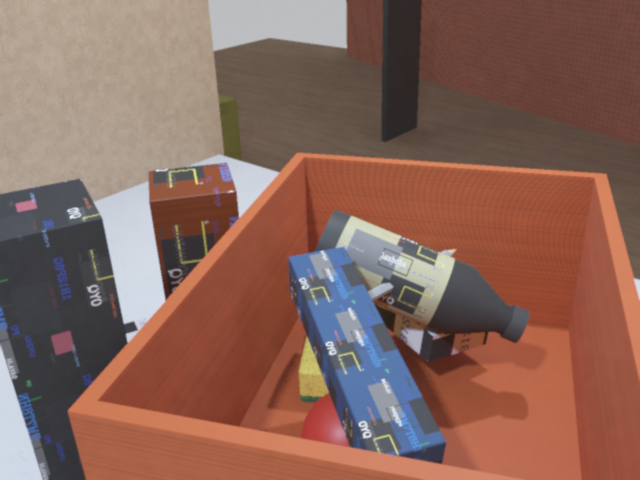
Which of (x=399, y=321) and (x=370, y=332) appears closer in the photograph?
(x=370, y=332)

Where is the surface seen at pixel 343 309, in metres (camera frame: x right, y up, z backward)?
(0.017, -0.049, -0.466)

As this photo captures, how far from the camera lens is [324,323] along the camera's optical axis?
17.92 inches

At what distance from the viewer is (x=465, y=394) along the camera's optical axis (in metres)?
0.594

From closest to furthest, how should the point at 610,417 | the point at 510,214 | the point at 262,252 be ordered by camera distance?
the point at 610,417
the point at 262,252
the point at 510,214

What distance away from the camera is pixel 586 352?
1.786ft

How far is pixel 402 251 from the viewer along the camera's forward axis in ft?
1.801

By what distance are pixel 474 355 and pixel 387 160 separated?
0.690 feet

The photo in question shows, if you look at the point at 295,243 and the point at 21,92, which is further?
the point at 21,92

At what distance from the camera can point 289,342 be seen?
672 millimetres

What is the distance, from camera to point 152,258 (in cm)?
84.7

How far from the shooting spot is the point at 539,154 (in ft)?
11.274

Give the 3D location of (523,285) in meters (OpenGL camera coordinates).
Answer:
(0.208, -0.046, -0.671)

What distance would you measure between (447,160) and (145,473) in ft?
10.452

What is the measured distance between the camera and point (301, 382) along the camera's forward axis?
0.581 m

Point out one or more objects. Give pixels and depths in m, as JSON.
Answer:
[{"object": "bottle", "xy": [423, 281], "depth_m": 0.540}]

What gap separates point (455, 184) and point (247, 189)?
46.8 cm

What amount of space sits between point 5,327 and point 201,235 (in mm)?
206
